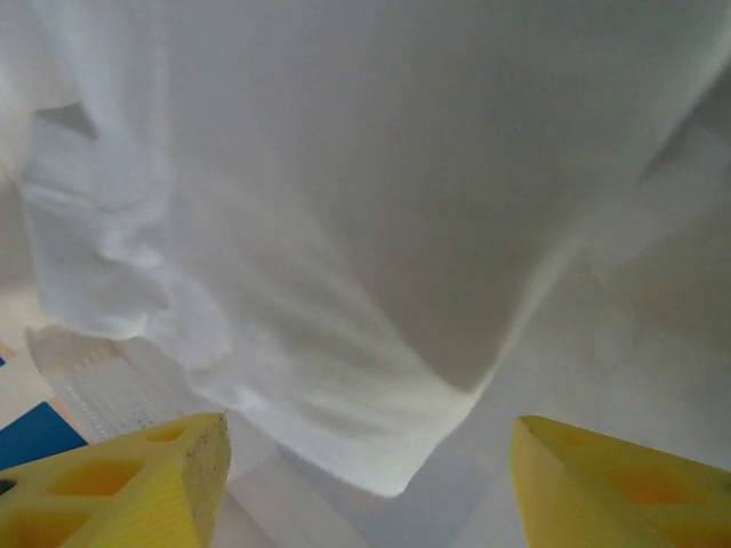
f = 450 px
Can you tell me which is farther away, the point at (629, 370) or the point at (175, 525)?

point at (629, 370)

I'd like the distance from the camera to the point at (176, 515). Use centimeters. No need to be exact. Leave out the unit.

7

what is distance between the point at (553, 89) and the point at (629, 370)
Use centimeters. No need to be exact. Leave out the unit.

6

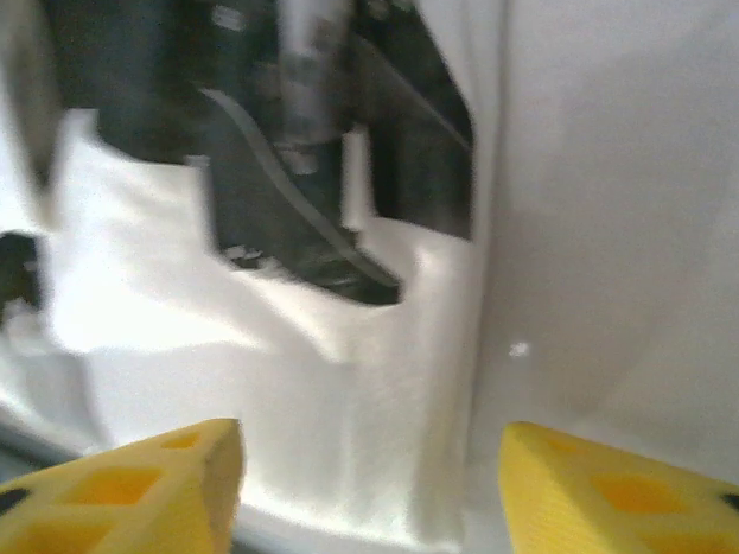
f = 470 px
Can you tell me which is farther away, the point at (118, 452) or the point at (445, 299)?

point at (445, 299)

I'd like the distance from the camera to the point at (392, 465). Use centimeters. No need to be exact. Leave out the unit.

11

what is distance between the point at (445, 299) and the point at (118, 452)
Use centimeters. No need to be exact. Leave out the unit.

7

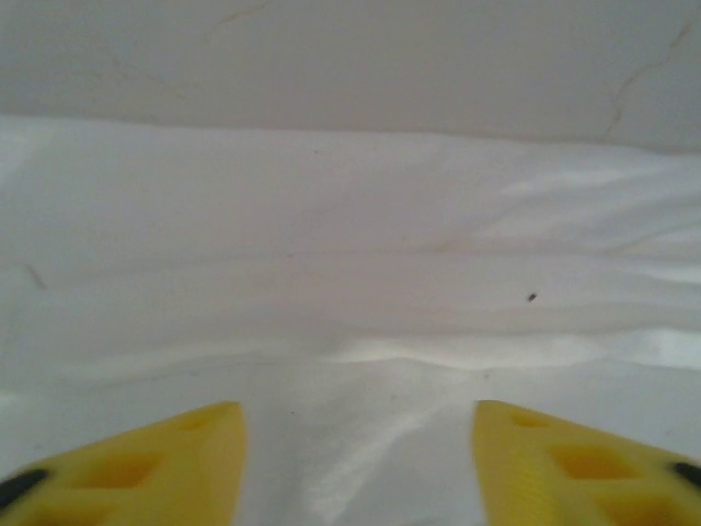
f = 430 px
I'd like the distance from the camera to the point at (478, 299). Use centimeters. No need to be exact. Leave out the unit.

18

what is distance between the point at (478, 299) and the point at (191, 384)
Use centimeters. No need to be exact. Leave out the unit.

12

